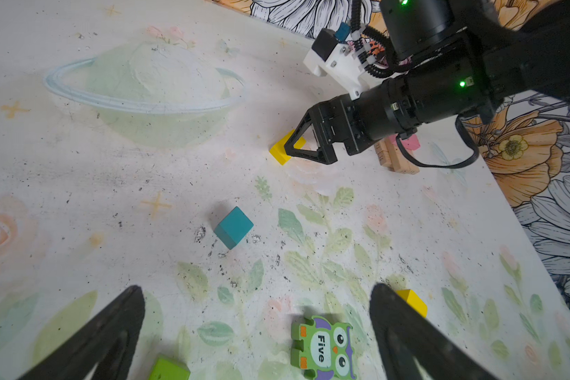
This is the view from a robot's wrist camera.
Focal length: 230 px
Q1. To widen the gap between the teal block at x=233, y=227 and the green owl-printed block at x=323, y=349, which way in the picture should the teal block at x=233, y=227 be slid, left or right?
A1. left

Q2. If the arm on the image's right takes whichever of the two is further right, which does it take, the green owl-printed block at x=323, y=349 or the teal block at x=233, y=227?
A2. the green owl-printed block

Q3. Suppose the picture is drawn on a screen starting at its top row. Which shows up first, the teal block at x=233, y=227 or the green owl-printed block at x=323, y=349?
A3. the teal block

